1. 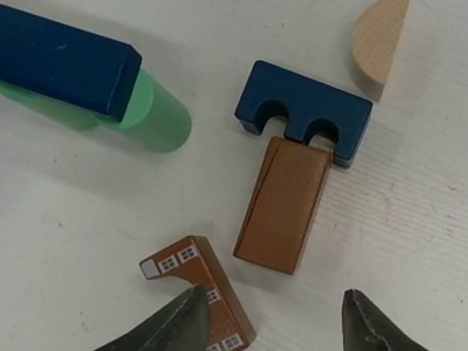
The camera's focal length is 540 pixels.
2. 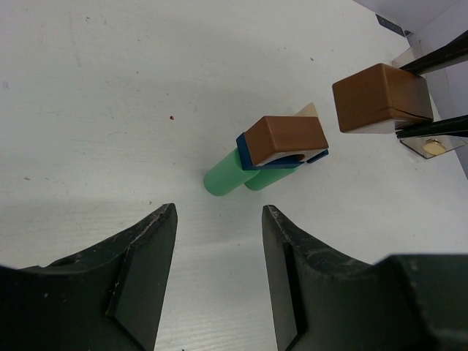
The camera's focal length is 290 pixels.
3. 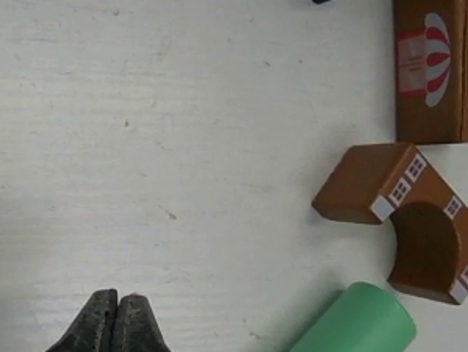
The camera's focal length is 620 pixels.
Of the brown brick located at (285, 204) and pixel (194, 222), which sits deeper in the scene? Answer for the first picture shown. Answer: Farther: pixel (194, 222)
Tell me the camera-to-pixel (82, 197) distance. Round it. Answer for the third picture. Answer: Its depth is about 19 cm.
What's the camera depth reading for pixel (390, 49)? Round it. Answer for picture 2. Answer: That's 64 cm.
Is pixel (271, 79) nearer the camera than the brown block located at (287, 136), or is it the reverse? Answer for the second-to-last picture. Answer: It's the brown block located at (287, 136).
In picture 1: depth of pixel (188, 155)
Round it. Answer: Approximately 29 cm.
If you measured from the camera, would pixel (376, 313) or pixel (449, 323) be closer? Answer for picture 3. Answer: Should be pixel (376, 313).
